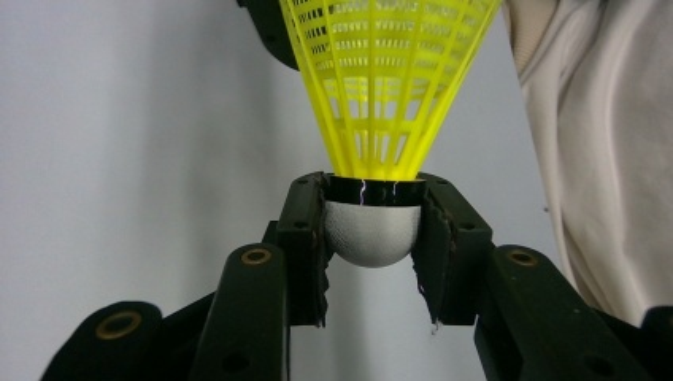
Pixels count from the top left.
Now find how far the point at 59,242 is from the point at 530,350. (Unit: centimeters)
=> 25.0 centimeters.
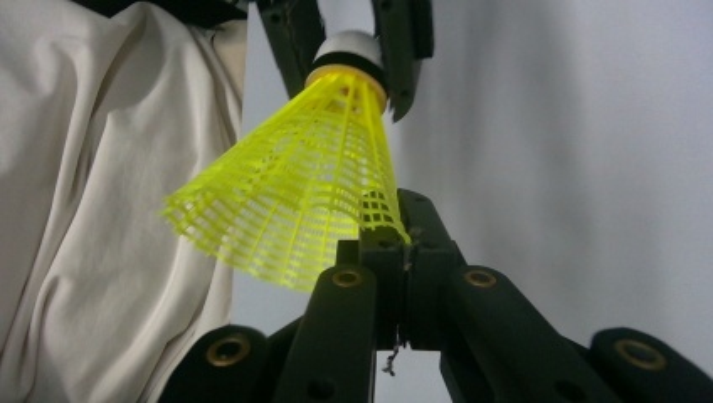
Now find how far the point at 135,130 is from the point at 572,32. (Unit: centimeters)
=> 28.2 centimeters.
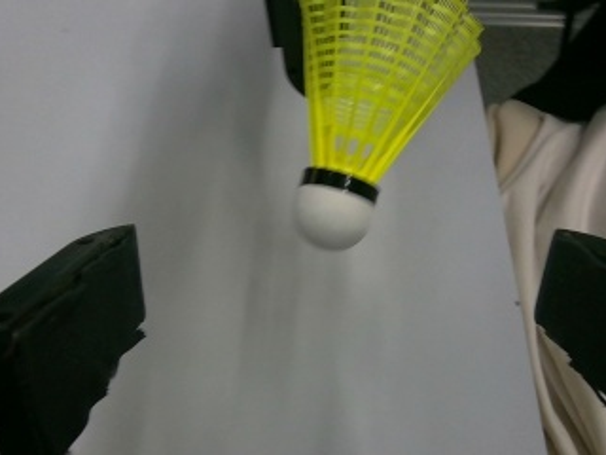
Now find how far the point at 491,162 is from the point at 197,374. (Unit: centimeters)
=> 21.5 centimeters.
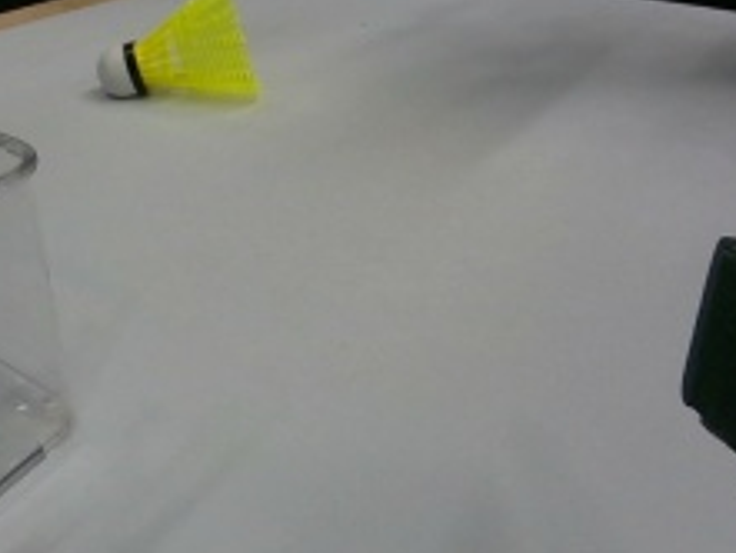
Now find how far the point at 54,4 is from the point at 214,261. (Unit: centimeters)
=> 42.5 centimeters.
